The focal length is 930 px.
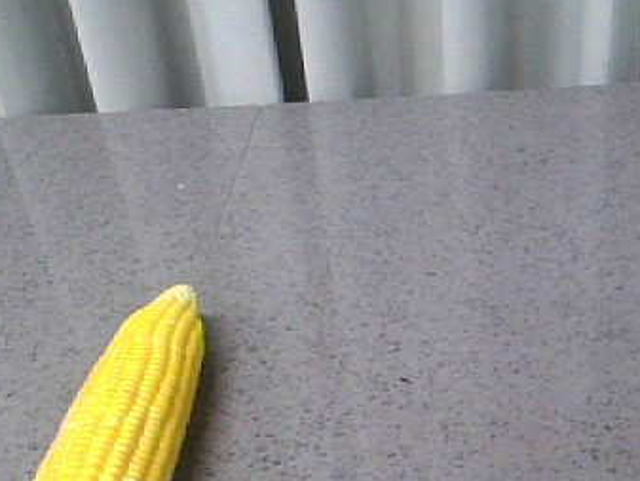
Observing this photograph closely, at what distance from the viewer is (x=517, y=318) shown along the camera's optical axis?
19.09 inches

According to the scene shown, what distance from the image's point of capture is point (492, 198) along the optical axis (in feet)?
1.959

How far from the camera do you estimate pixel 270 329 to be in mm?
502

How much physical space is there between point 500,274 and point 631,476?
164 millimetres

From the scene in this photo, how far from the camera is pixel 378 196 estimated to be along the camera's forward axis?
0.616 meters

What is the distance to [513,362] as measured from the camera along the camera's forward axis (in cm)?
45.5

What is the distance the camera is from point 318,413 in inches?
17.28

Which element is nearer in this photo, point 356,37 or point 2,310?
point 2,310

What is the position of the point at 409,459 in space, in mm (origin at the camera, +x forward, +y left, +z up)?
(406, -39, -96)

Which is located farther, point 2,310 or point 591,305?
point 2,310

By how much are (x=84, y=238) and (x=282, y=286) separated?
0.487 ft

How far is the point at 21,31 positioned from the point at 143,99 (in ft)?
0.343

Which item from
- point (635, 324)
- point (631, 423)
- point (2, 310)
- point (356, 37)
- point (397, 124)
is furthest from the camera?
point (356, 37)

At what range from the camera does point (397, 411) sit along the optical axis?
0.433 m

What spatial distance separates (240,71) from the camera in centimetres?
77.2

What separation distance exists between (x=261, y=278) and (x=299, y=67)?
0.941ft

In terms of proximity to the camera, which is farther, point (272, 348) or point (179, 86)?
point (179, 86)

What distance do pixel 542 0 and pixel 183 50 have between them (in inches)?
11.57

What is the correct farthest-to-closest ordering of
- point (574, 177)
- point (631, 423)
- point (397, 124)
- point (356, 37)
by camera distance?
point (356, 37) → point (397, 124) → point (574, 177) → point (631, 423)

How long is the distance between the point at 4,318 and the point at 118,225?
0.108m

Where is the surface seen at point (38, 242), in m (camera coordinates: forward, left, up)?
(0.611, 0.177, -0.002)

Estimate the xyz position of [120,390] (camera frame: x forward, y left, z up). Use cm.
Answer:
(39.7, 8.3, -6.3)

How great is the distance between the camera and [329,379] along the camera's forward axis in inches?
18.12
